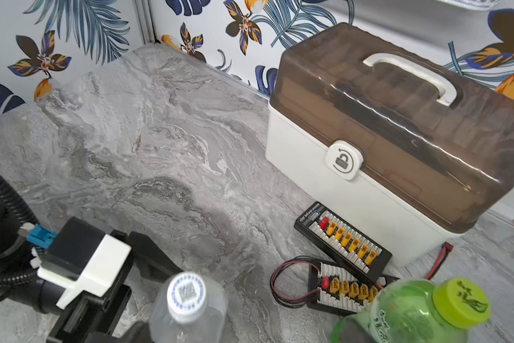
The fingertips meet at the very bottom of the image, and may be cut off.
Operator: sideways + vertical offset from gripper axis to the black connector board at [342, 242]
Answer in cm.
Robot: It's 15 centimeters right and 17 centimeters down.
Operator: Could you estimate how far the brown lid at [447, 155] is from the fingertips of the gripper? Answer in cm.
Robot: Close to 31 centimeters.
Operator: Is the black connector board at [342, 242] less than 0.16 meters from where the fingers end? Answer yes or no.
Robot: No
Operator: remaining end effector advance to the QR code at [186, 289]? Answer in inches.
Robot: 3 inches along the approach axis.
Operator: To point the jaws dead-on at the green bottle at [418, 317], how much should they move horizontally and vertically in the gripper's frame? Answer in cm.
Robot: It's 14 centimeters right and 9 centimeters down in the gripper's frame.
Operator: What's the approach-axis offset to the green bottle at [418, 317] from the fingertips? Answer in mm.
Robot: About 82 millimeters.
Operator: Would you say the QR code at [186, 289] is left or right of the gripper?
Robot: That's left.
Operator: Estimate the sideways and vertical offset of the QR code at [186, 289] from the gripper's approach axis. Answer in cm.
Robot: Aligning the claw with the QR code at [186, 289] in the tool frame takes 4 centimeters left and 6 centimeters down.
